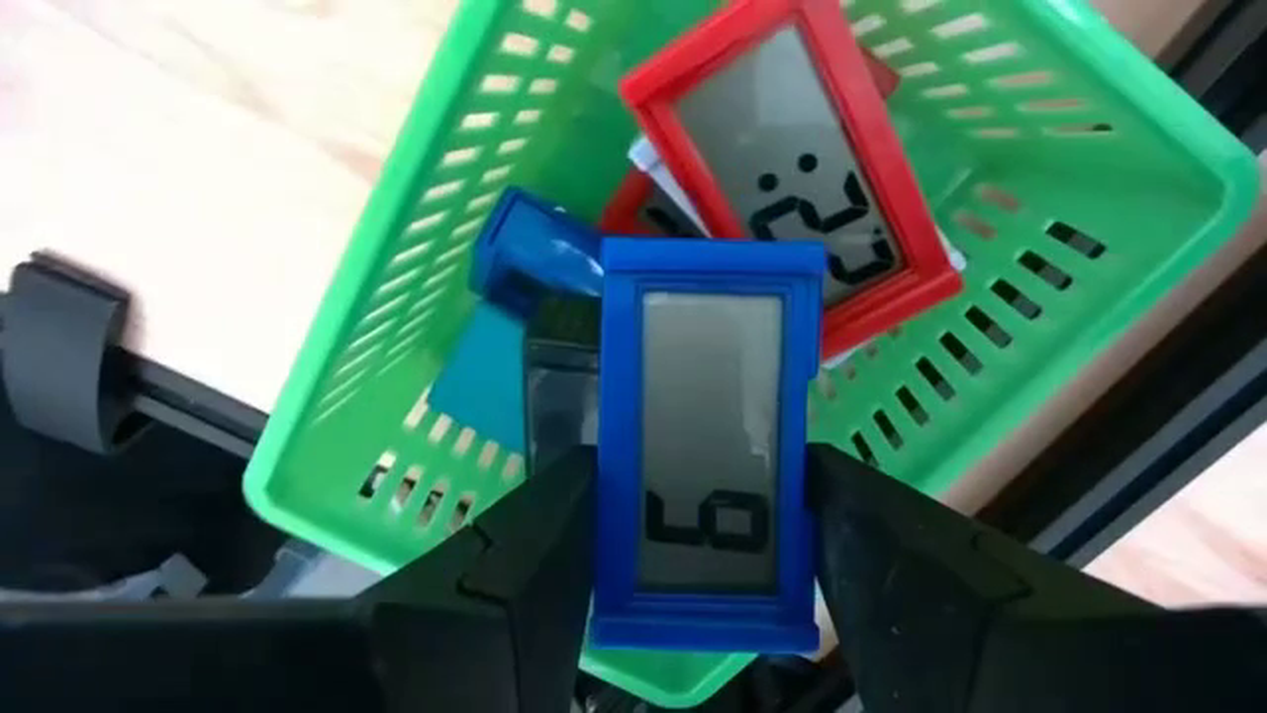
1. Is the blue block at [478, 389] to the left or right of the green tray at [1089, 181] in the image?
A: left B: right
A: left
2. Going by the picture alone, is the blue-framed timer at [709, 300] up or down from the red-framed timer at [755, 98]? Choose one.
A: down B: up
A: down
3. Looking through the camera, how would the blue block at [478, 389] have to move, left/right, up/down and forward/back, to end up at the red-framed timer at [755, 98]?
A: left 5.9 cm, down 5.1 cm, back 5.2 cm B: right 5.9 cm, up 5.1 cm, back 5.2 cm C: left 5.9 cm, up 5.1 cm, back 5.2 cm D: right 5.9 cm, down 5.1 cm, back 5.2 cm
B: right 5.9 cm, up 5.1 cm, back 5.2 cm
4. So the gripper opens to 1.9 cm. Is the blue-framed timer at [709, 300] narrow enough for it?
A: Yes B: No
B: No
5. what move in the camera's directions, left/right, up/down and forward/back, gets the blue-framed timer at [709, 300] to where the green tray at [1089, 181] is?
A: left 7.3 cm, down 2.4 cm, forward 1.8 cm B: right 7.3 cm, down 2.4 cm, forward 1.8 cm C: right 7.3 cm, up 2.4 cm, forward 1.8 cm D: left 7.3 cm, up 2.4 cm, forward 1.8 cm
C: right 7.3 cm, up 2.4 cm, forward 1.8 cm
